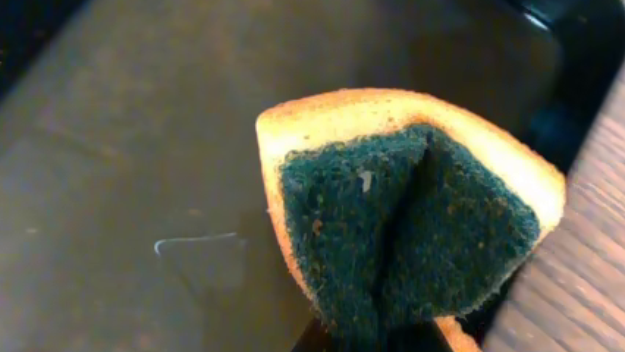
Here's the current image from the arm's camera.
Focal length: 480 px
[request] Could you check if point (113,77) is closer to the camera than 0.074 m? Reply YES or NO.
[reply] NO
[request] how about point (185,159), is it farther than 0.08 m from the camera
Reply YES or NO.
[reply] YES
[request] How far does point (0,181) lie from the point of view of this shot? Answer in m.
[reply] 0.176 m
[request] Checking: how far is point (0,181) from point (185,159)? Answer in m.
[reply] 0.061 m
[request] How far is point (181,169) from me, looking through this camera? Answer in m.
[reply] 0.181 m
[request] Estimate depth: point (229,5). Answer in m.
[reply] 0.188 m
[request] What's the range from the camera to point (15,85)? Answer in m.
[reply] 0.179 m
